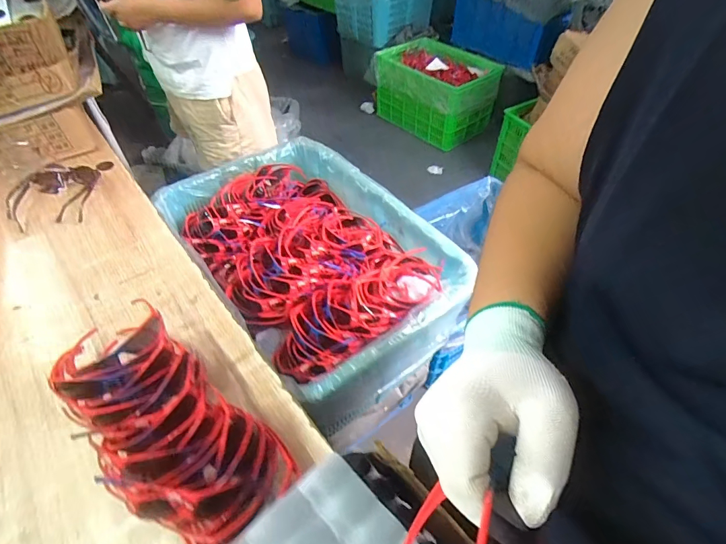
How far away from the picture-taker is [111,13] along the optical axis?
0.881 metres

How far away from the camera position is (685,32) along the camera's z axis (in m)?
0.193

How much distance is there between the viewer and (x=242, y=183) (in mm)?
1026

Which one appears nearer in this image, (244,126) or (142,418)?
(142,418)

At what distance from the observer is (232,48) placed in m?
0.999

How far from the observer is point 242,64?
3.439ft

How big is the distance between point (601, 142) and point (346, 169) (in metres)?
0.799

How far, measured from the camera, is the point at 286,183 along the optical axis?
1.085 meters

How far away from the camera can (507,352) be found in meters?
0.235

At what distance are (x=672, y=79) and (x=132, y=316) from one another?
2.377 feet

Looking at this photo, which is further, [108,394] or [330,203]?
[330,203]

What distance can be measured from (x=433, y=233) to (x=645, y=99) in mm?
618

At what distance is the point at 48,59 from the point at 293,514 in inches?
41.87

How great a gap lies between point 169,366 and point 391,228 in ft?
1.937

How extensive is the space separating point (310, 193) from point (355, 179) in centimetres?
16.9

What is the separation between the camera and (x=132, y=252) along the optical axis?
0.754 metres

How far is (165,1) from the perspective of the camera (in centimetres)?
83.6

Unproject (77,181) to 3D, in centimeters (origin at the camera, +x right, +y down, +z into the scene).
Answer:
(-62.9, -19.8, 87.9)

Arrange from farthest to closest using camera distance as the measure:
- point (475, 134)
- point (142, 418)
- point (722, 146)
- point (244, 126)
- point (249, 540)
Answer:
point (475, 134) → point (244, 126) → point (142, 418) → point (249, 540) → point (722, 146)

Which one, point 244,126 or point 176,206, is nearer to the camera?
point 176,206

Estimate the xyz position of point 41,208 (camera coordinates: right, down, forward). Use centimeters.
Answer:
(-66.9, -13.1, 83.3)

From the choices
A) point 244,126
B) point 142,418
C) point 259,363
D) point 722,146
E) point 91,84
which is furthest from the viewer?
point 244,126

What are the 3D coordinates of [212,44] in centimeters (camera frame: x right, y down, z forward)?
(-36.4, -55.5, 96.5)
